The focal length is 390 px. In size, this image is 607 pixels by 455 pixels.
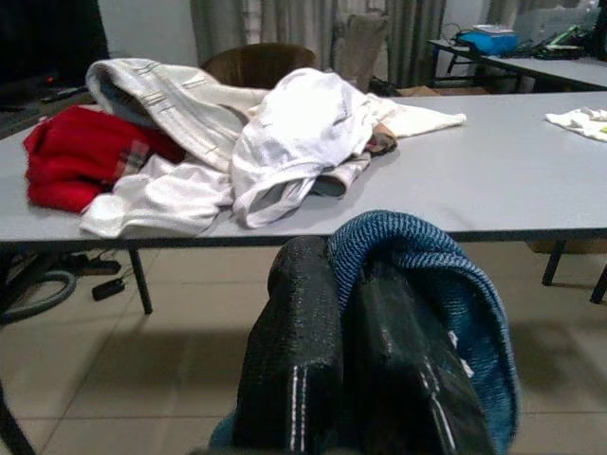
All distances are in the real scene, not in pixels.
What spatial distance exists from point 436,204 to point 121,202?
357mm

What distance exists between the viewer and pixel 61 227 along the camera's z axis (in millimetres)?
397

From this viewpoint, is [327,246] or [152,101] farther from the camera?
[152,101]

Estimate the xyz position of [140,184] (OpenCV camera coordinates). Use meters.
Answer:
(-0.181, -0.051, 0.428)

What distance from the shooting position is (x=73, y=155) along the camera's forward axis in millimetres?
452

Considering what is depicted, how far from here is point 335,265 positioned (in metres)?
0.07

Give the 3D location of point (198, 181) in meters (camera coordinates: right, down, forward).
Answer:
(-0.124, -0.057, 0.454)

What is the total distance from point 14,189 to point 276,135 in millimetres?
344

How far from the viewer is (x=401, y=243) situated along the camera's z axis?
76 millimetres

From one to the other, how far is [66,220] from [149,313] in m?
0.92

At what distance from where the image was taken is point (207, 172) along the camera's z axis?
1.495 feet

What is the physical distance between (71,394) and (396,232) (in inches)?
47.15

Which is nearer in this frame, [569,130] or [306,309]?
[306,309]

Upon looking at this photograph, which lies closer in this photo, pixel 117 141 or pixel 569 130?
pixel 117 141

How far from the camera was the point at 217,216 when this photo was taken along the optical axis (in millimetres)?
427

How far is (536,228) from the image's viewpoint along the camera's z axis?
0.40 metres

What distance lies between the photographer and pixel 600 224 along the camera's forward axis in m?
0.41

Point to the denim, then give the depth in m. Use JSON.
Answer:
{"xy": [428, 276], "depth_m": 0.078}
